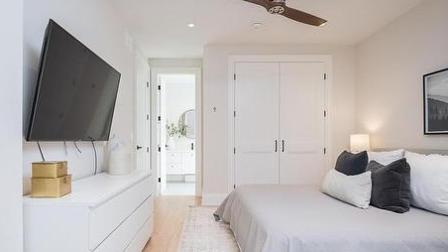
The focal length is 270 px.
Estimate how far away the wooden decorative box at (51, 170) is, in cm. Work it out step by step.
Edges: (31, 170), (67, 169)
Real size ≈ 19.3 cm
Apparent size = √((67 − 31)² + (170 − 169)²) = 36 px
Distance from the camera = focal length × real size / apparent size = 270 × 19.3 / 36 = 144.8 cm
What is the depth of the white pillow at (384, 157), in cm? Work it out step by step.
Edges: (368, 158), (403, 156)
Real size ≈ 31.6 cm
Apparent size = √((403 − 368)² + (158 − 156)²) = 35 px
Distance from the camera = focal length × real size / apparent size = 270 × 31.6 / 35 = 243.8 cm
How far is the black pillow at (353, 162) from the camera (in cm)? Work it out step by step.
Edges: (335, 162), (368, 162)
Real size ≈ 26.7 cm
Apparent size = 368 − 335 = 33 px
Distance from the camera = focal length × real size / apparent size = 270 × 26.7 / 33 = 218.5 cm
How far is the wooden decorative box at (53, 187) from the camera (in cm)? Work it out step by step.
Edges: (31, 189), (71, 185)
Real size ≈ 21.3 cm
Apparent size = √((71 − 31)² + (189 − 185)²) = 40 px
Distance from the camera = focal length × real size / apparent size = 270 × 21.3 / 40 = 143.8 cm
